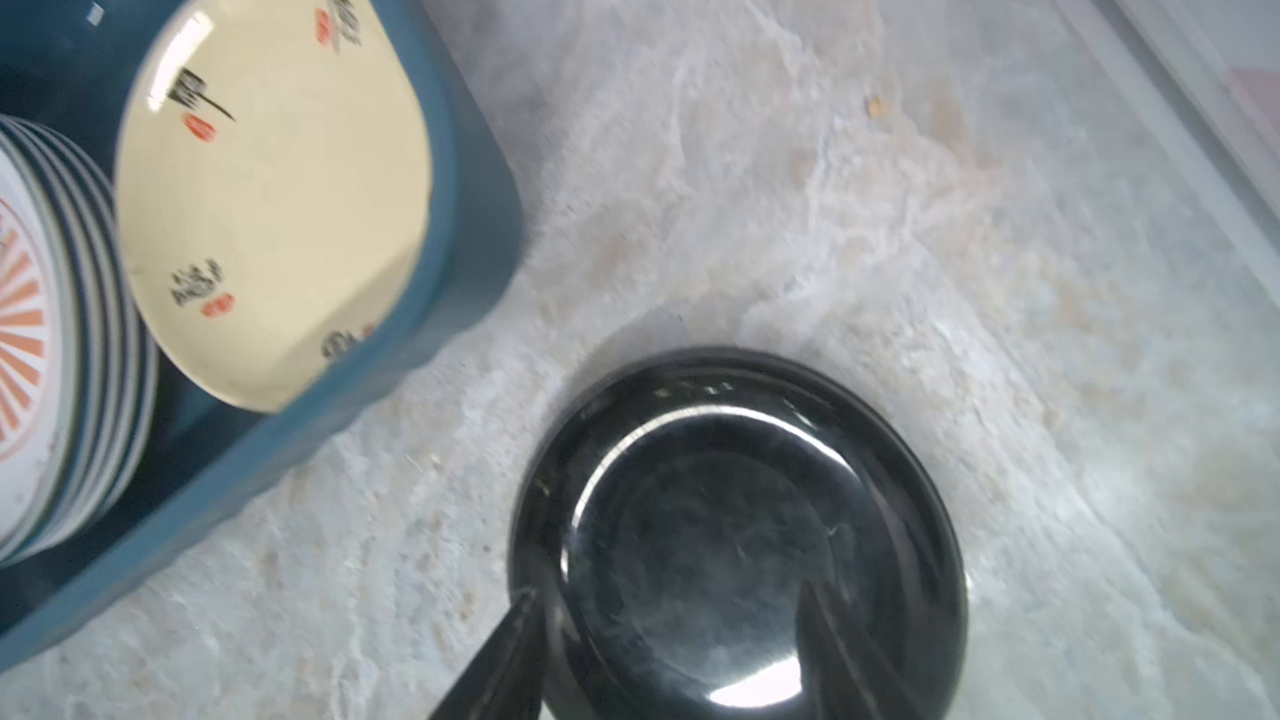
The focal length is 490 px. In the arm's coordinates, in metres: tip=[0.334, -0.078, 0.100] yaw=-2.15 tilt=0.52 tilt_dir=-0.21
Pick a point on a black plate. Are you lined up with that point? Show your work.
Black plate: at (726, 547)
Going straight down, the gripper lands at: (718, 495)
Offset right in the picture ≈ 0.003 m
Offset up in the picture ≈ -0.019 m
Picture right, in the arm's axes = (cos(yaw), sin(yaw)) = (cos(-2.15), sin(-2.15)) = (-0.547, -0.837)
Picture up, in the arm's axes = (-sin(yaw), cos(yaw)) = (0.837, -0.547)
Move = offset right × picture right + offset up × picture up = 0.003 × (-0.547, -0.837) + (-0.019) × (0.837, -0.547) = (-0.018, 0.008) m
Target = tip + move = (0.334, -0.078) + (-0.018, 0.008) = (0.316, -0.070) m
Distance to move = √((-0.018)² + 0.008²) = 0.01970 m
Lined up (within 0.02 m)? 0.01970 < 0.02, so yes
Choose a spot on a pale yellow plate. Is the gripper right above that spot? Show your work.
Pale yellow plate: at (269, 181)
Going straight down, the gripper lands at: (718, 495)
Offset right in the picture ≈ -0.183 m
Offset up in the picture ≈ 0.111 m
Picture right, in the arm's axes = (cos(yaw), sin(yaw)) = (cos(-2.15), sin(-2.15)) = (-0.547, -0.837)
Picture up, in the arm's axes = (-sin(yaw), cos(yaw)) = (0.837, -0.547)
Move = offset right × picture right + offset up × picture up = -0.183 × (-0.547, -0.837) + 0.111 × (0.837, -0.547) = (0.193, 0.092) m
Target = tip + move = (0.334, -0.078) + (0.193, 0.092) = (0.527, 0.014) m
Distance to move = √(0.193² + 0.092²) = 0.214 m
Lined up (within 0.02 m)? 0.214 ≥ 0.02, so no
